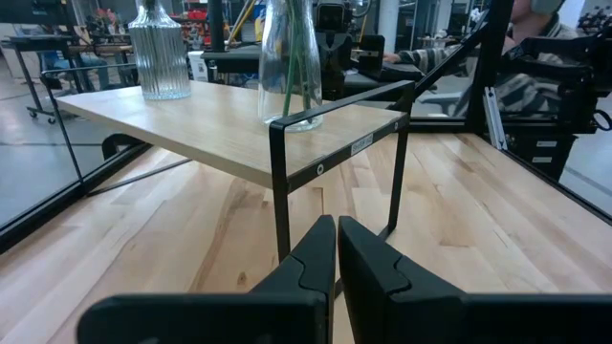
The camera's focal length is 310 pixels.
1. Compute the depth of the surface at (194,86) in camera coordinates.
The camera is 46.8cm from the surface at (194,86).
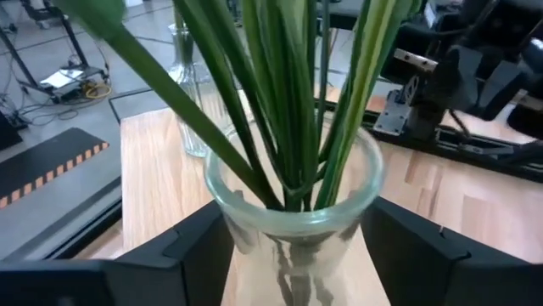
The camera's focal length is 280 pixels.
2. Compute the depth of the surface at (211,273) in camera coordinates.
The camera is 7.5cm from the surface at (211,273).
